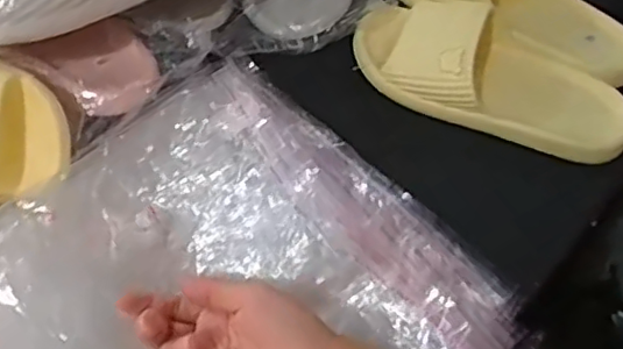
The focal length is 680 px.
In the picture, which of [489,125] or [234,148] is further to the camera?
[489,125]

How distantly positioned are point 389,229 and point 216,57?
21.6 centimetres

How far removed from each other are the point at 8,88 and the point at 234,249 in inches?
7.85

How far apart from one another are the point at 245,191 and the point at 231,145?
3.4cm

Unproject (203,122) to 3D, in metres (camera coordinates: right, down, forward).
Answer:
(-0.077, -0.037, 0.485)

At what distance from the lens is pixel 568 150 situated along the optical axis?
54.0 centimetres

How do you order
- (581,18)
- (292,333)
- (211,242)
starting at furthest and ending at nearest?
(581,18) → (211,242) → (292,333)

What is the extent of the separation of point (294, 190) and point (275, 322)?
92mm

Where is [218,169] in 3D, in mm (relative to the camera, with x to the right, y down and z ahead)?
(-66, -4, 485)

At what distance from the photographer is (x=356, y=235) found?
18.09 inches

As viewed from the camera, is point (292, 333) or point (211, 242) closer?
point (292, 333)

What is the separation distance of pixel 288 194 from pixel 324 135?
0.227 feet

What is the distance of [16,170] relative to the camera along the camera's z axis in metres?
0.487

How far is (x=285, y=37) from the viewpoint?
0.591 m

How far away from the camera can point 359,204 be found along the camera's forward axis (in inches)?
18.64

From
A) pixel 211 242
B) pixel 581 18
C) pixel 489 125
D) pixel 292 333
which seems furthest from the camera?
pixel 581 18

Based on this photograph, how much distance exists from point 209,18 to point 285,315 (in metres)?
0.295

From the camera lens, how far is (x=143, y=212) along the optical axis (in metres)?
0.482

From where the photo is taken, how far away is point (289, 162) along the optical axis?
1.565 feet

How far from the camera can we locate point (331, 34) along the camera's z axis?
0.593 metres

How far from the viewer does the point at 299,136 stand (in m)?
0.516

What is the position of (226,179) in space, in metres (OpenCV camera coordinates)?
(-0.060, 0.003, 0.482)

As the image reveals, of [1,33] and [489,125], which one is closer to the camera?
[1,33]
